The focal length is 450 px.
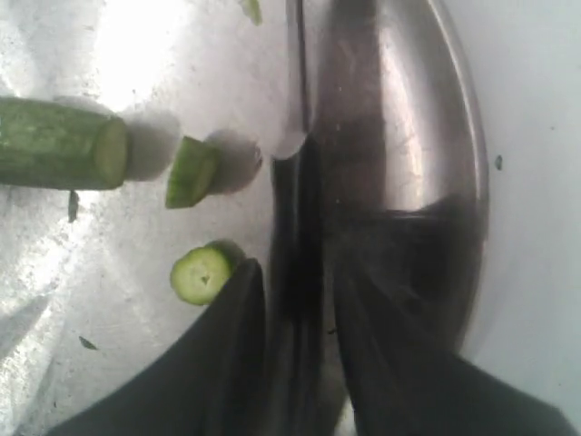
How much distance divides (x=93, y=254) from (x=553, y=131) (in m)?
0.154

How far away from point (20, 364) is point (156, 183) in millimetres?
81

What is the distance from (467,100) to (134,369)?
0.141 metres

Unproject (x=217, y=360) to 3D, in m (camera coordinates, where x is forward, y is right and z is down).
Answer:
(0.076, -0.012, 0.027)

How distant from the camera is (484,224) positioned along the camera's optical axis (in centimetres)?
14.2

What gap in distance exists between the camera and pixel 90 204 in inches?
6.08

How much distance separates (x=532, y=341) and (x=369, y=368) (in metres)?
0.093

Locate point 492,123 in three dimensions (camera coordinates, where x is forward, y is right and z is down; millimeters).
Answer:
(141, 63, -23)

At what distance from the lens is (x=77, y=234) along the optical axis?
15.6 cm

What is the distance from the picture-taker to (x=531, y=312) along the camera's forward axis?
14.1cm

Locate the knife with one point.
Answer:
(294, 73)

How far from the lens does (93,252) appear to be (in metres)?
0.155

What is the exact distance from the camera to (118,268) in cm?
15.4

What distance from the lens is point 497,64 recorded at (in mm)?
140

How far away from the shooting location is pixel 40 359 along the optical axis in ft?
0.521
